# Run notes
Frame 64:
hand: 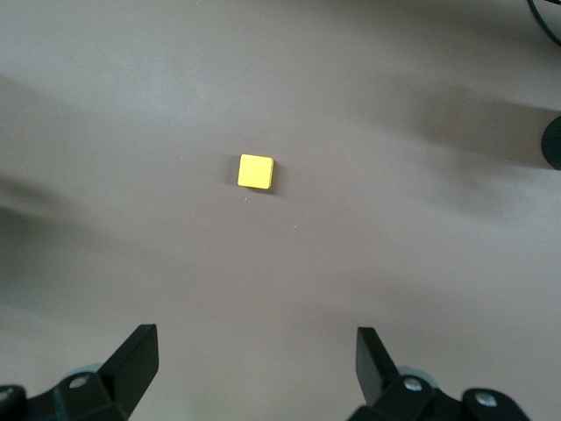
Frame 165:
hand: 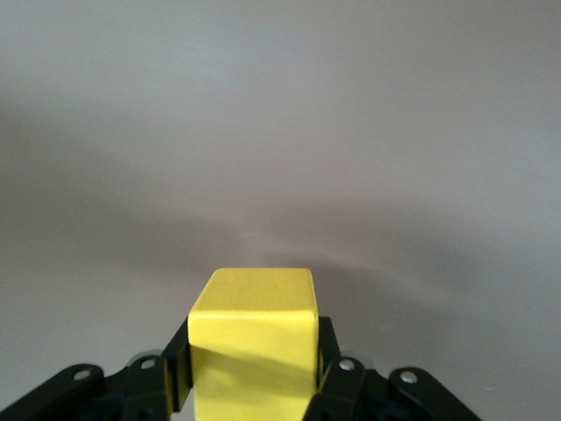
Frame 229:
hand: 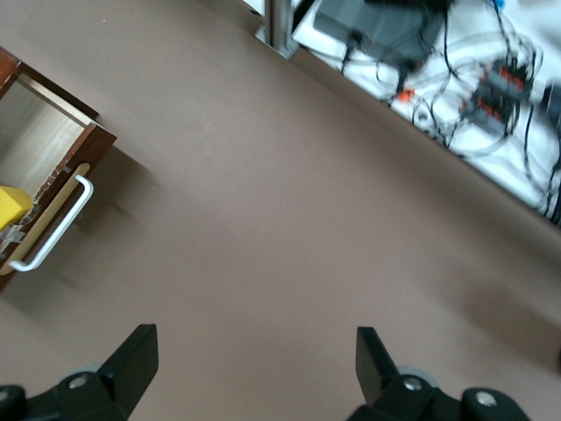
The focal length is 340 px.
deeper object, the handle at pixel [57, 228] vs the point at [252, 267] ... the point at [252, 267]
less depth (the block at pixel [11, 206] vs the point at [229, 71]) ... the block at pixel [11, 206]
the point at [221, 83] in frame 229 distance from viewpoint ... 0.678 m
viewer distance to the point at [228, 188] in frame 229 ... 0.668 m
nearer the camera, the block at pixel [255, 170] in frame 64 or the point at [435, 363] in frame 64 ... the block at pixel [255, 170] in frame 64
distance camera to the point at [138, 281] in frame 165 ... 0.286 m
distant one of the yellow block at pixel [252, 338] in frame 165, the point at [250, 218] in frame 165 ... the point at [250, 218] in frame 165
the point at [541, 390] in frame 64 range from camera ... 0.621 m
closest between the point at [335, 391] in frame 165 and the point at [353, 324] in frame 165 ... the point at [335, 391] in frame 165
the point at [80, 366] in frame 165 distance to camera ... 0.110 m
